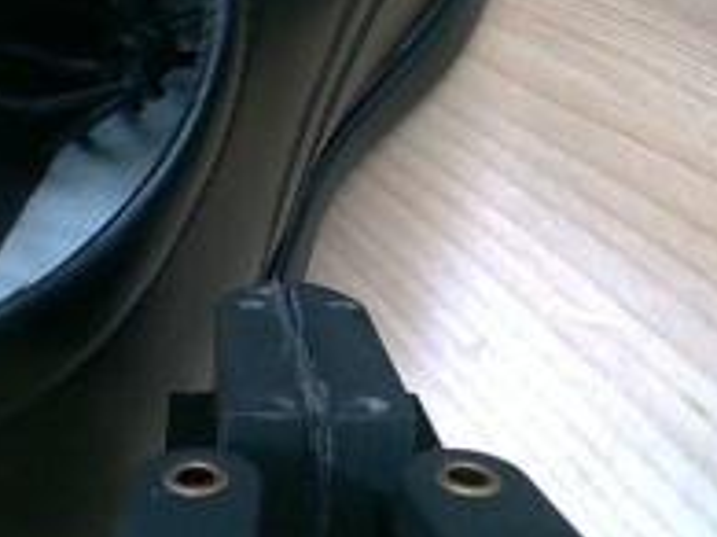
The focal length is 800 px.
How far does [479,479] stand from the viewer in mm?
75

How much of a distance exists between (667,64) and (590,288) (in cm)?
6.3

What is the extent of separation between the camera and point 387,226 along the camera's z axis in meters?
0.189

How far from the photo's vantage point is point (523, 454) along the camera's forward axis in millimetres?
157

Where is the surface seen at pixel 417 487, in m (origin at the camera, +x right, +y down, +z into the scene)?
(0.005, 0.019, 0.072)

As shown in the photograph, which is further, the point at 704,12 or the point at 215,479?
the point at 704,12

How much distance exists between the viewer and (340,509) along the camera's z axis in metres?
0.079

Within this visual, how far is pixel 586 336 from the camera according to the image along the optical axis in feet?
0.552

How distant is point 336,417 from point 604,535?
0.089 m

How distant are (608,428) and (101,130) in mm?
144

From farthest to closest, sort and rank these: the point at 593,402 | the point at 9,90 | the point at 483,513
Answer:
1. the point at 9,90
2. the point at 593,402
3. the point at 483,513

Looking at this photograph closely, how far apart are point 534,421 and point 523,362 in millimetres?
13

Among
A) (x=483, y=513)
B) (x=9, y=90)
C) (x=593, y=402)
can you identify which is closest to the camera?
(x=483, y=513)

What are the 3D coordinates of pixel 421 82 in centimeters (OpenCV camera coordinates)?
(1.5, -4.7, 21.1)

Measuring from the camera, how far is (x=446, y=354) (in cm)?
17.0

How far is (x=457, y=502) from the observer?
2.75 inches

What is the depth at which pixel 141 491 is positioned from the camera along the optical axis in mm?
67

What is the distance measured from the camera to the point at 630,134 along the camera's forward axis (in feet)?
0.634

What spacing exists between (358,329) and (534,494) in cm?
3.1

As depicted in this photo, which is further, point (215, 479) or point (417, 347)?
point (417, 347)

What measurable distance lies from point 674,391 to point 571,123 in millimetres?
68

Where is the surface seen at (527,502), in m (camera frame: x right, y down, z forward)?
(0.014, 0.020, 0.071)
